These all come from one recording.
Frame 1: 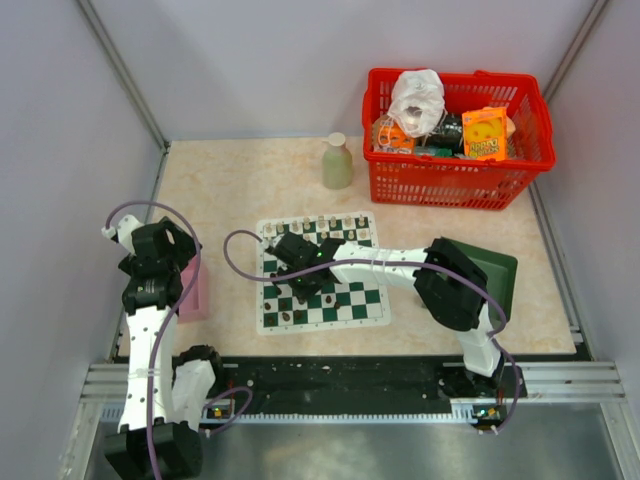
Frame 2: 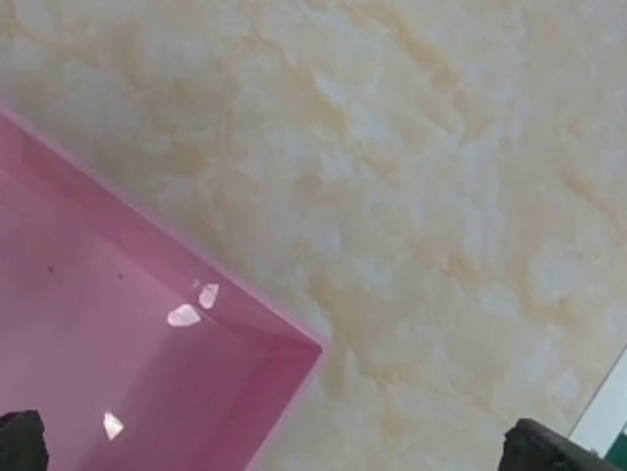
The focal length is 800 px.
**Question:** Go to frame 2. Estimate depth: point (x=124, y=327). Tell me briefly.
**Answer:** Maybe 0.292 m.

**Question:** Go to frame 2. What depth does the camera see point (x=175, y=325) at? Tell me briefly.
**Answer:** Roughly 0.298 m.

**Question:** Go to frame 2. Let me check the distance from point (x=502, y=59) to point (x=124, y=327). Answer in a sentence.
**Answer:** They're about 0.206 m apart.

